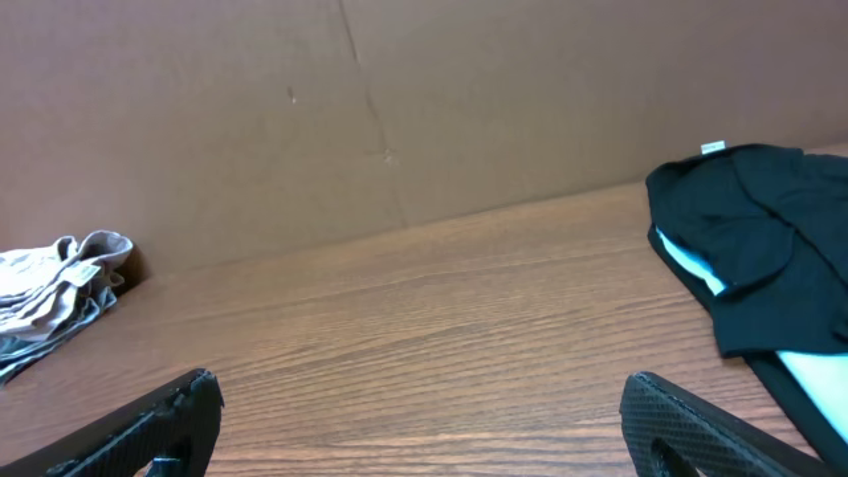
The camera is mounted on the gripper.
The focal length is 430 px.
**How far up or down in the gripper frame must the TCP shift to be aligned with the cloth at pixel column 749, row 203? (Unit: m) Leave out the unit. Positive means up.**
-0.066

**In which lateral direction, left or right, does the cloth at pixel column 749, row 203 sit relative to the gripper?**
right

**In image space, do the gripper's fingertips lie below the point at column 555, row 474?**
no

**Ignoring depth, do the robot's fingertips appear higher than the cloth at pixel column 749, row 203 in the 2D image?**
no

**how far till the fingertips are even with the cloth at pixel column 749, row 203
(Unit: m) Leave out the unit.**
0.305

